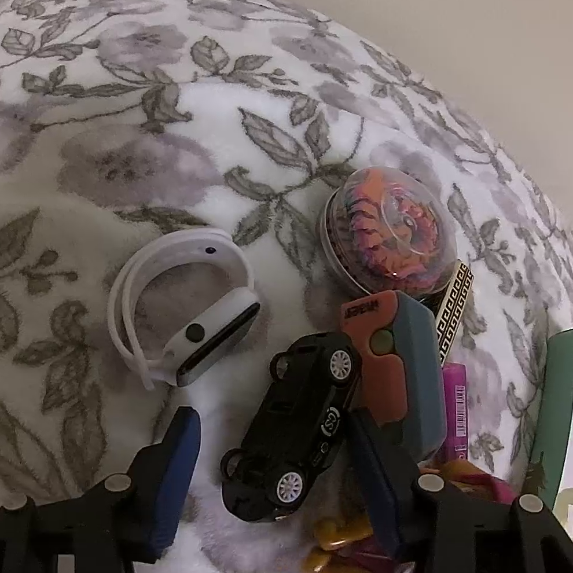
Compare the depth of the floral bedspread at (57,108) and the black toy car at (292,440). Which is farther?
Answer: Comparing the floral bedspread at (57,108) with the black toy car at (292,440), the object at greater depth is the floral bedspread.
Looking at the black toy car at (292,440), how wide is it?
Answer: From the image, the width of the black toy car at (292,440) is estimated at 3.1 centimeters.
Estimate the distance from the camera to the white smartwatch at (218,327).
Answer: The distance between the lens and the white smartwatch at (218,327) is 10.8 centimeters.
